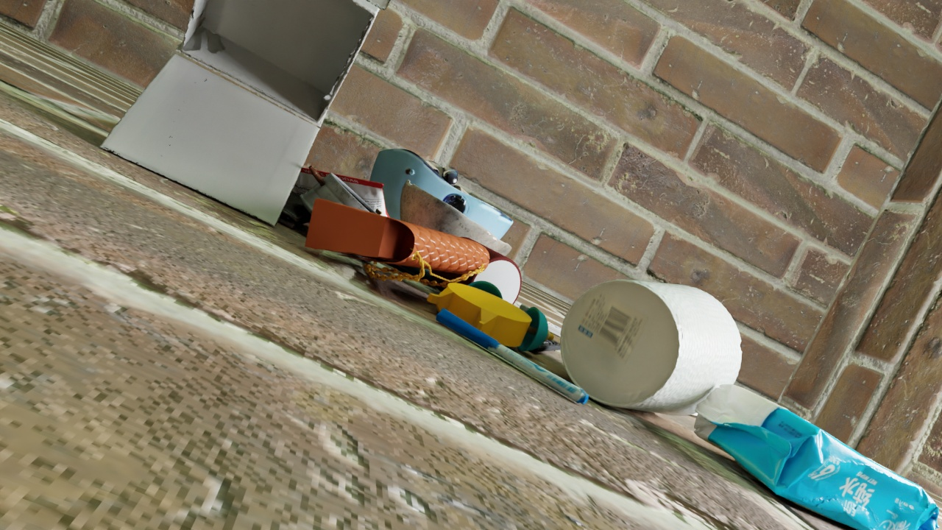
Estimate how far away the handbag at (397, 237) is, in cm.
64.9
